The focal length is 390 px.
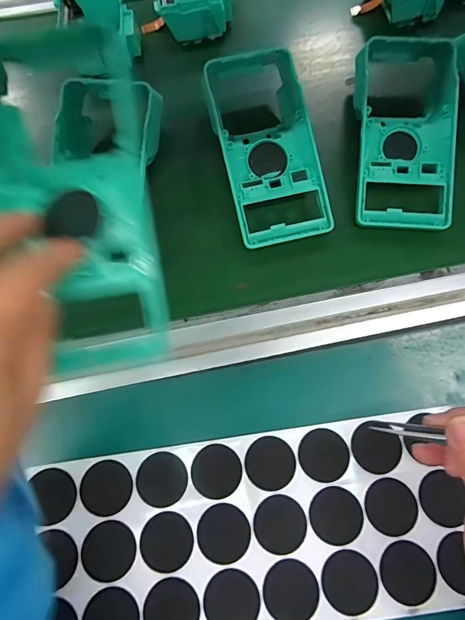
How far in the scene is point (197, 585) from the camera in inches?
9.60

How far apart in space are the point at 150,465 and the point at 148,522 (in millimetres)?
36

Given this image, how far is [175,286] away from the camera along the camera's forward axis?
1.133 ft

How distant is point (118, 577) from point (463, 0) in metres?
0.645

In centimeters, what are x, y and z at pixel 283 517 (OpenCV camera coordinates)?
(3.4, 13.8, 25.6)

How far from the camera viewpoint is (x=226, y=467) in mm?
266

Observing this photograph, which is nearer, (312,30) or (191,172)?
(191,172)

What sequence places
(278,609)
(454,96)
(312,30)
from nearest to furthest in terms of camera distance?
(278,609)
(454,96)
(312,30)

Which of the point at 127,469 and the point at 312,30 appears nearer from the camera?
the point at 127,469

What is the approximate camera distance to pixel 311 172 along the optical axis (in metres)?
0.339

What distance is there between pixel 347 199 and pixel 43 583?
0.351 m

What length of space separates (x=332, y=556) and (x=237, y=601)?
6.6 cm

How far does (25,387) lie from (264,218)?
24.5cm

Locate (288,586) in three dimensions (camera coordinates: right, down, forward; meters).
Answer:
(0.035, 0.175, 0.244)

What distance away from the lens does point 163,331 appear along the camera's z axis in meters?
0.193

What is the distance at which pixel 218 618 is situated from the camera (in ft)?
0.780

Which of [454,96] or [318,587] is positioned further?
[454,96]

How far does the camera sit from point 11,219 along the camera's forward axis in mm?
180

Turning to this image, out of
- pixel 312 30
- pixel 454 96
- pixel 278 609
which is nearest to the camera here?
pixel 278 609

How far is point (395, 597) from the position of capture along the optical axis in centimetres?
24.0

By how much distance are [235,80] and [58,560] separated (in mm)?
427

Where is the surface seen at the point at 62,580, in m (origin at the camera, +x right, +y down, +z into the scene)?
(-0.107, 0.171, 0.244)

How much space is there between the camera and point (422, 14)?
1.379ft
